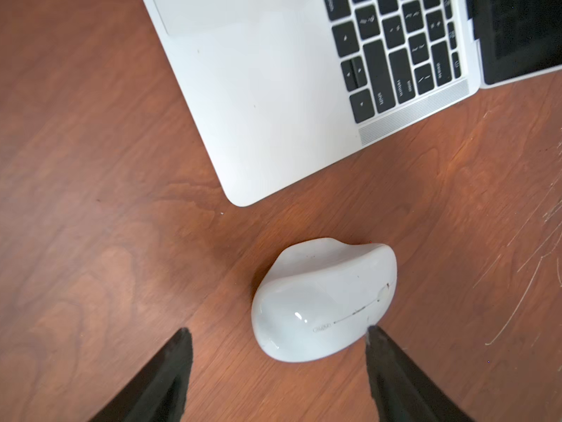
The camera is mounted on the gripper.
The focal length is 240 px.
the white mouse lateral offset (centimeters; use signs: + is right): 2.4
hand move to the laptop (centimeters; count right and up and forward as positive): [1.2, 8.9, 9.7]
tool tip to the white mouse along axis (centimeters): 4.2
